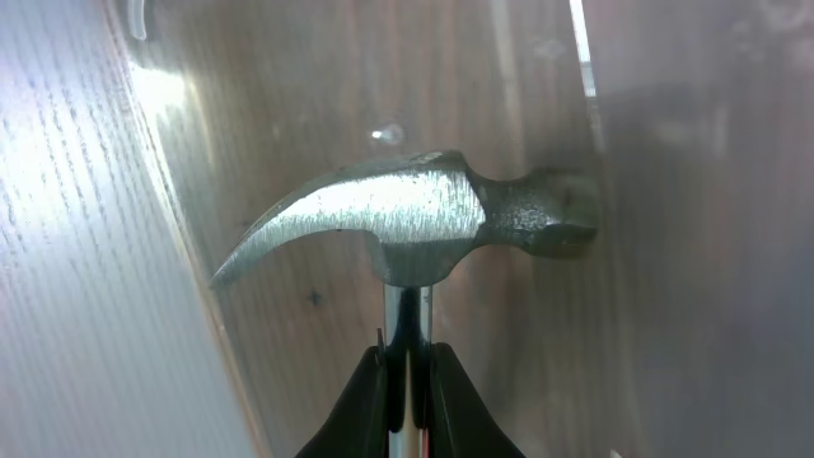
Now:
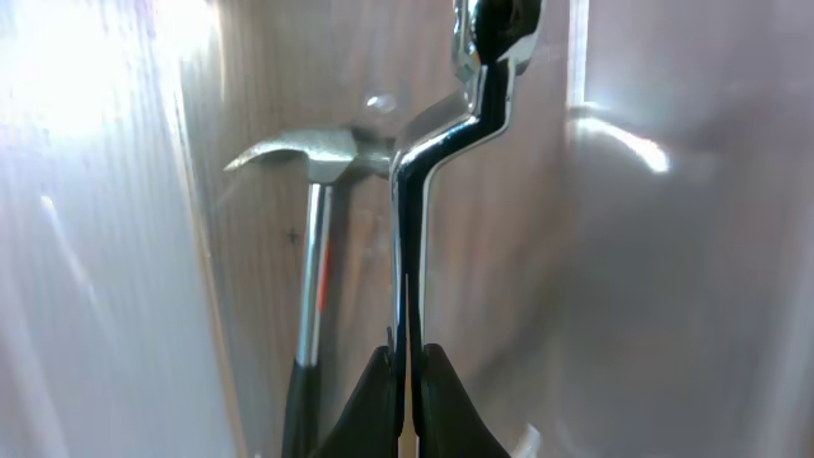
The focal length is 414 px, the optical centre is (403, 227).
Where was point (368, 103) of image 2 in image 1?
[373, 138]
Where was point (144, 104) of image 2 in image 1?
[128, 186]
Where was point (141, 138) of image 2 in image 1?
[130, 223]
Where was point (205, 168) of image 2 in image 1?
[206, 241]
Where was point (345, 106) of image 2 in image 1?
[347, 145]
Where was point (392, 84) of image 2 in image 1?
[392, 112]
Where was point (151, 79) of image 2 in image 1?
[132, 157]
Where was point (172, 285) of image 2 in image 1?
[190, 379]
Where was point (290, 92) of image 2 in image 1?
[285, 141]
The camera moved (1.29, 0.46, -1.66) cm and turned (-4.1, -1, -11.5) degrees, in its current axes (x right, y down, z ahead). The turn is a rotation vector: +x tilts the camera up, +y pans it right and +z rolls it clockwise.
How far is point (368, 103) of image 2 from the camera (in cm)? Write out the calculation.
Same point in image 1: (373, 138)
Lens distortion: small
Corrected for the turn = (373, 138) rotated by (4.1, 1, 11.5) degrees = (401, 103)
Parallax in x = 401 - 368 = 33 px
Pixels from centre = 401 - 403 = -2 px
Depth = (focal length · move right - pixels from centre · move ahead) / parallax = (414 · 1.29 - (-2) · (-1.66)) / 33 = (534.06 - 3.32) / 33 = 530.74 / 33 = 16.1 cm
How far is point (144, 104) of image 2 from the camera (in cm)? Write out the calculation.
Same point in image 1: (128, 186)
Lens distortion: small
Corrected for the turn = (128, 186) rotated by (4.1, 1, 11.5) degrees = (151, 103)
Parallax in x = 151 - 144 = 7 px, too small to triangulate
Estimated depth ≈ 16.0 cm
